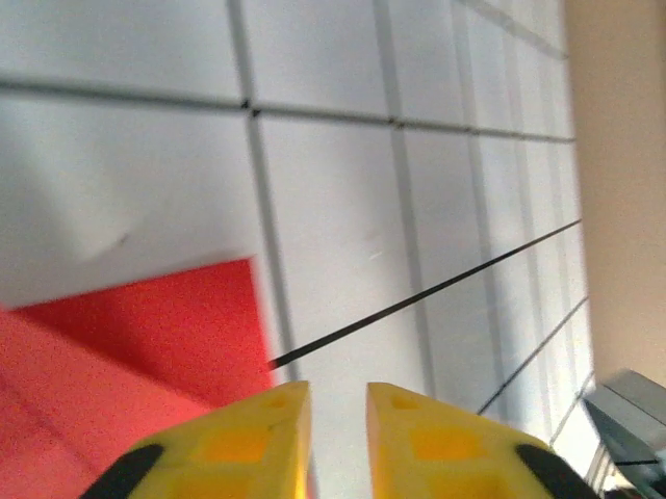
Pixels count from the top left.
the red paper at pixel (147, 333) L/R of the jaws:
left
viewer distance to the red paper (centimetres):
12.7
